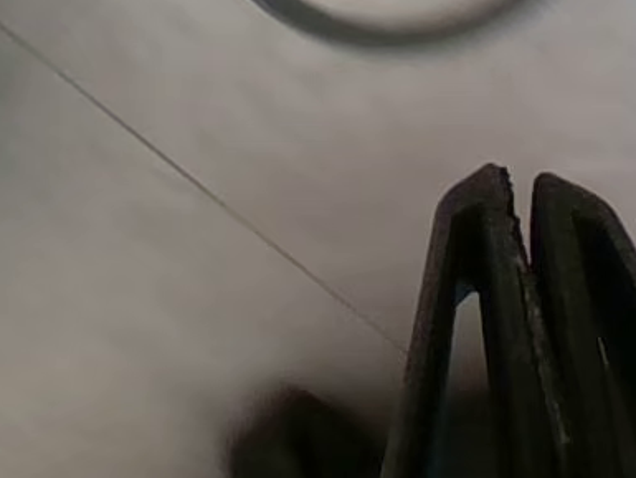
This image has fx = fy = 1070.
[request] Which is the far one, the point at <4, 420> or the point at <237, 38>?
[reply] The point at <4, 420>.
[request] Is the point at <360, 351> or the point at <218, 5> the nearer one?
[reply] The point at <218, 5>.
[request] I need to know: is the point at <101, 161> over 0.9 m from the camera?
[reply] No.
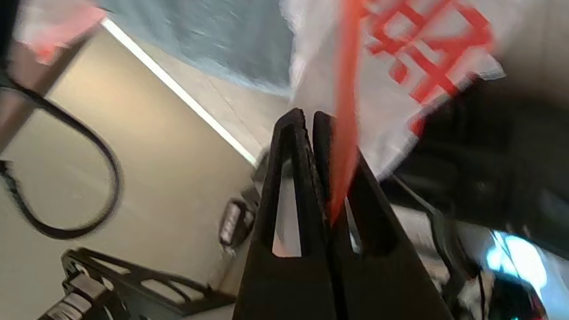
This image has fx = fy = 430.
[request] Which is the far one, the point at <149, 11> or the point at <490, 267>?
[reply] The point at <490, 267>.
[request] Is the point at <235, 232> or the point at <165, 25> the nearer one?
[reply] The point at <165, 25>.
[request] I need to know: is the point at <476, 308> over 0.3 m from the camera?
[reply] Yes.
